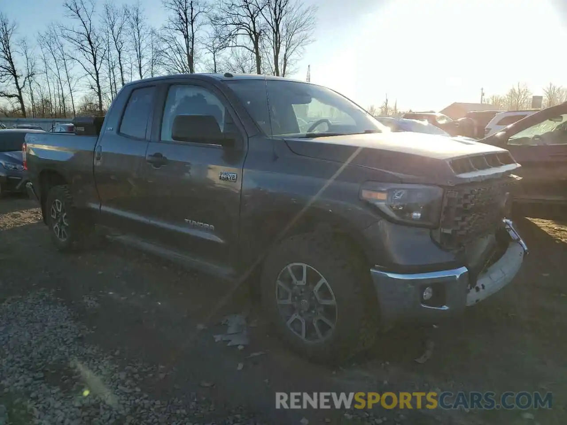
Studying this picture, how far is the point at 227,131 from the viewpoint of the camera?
3227 mm

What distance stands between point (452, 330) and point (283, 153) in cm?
188

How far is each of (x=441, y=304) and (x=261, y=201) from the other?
1.31m

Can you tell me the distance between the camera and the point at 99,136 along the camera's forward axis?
4566 millimetres

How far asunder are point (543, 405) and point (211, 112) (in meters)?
3.00

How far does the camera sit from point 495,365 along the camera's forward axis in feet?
9.51

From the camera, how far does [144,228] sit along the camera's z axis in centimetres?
401

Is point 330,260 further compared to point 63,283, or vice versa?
point 63,283

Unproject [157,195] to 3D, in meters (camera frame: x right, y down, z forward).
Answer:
(-1.09, -0.14, 3.78)

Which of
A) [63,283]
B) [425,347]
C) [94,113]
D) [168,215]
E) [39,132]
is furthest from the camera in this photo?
[94,113]

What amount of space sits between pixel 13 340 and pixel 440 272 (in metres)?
3.04

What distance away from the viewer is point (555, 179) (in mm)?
5113

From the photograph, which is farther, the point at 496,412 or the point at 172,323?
the point at 172,323

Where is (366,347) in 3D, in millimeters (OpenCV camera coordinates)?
(531, 860, 2797)

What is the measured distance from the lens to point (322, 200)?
271cm

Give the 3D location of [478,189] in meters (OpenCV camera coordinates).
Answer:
(1.18, -0.14, 2.66)

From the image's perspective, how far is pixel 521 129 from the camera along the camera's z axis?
533 centimetres

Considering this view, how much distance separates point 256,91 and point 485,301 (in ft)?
8.88

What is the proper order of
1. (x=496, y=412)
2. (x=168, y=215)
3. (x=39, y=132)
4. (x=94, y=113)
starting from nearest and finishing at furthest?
(x=496, y=412) → (x=168, y=215) → (x=39, y=132) → (x=94, y=113)

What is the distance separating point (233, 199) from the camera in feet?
10.4

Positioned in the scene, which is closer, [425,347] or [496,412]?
[496,412]

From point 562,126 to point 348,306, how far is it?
4475 millimetres

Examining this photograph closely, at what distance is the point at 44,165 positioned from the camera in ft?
17.4
